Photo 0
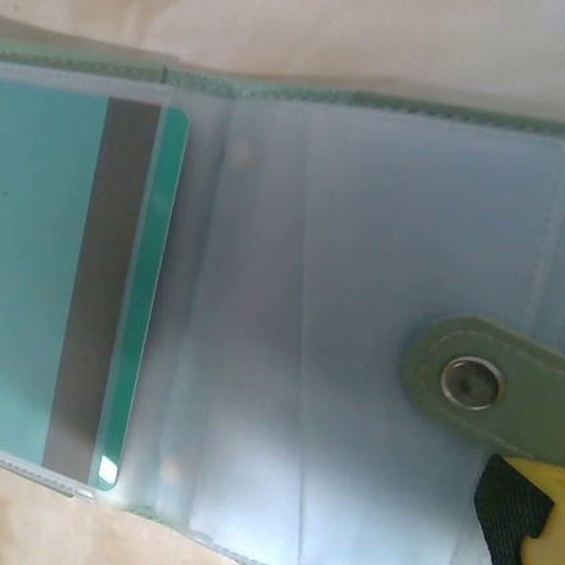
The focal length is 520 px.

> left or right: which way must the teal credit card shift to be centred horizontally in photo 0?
right
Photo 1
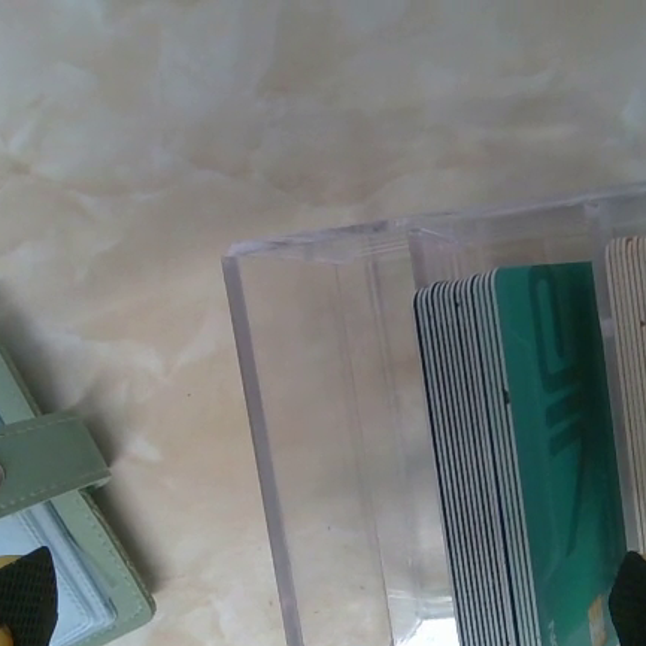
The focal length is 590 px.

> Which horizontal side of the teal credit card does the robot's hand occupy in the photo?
left
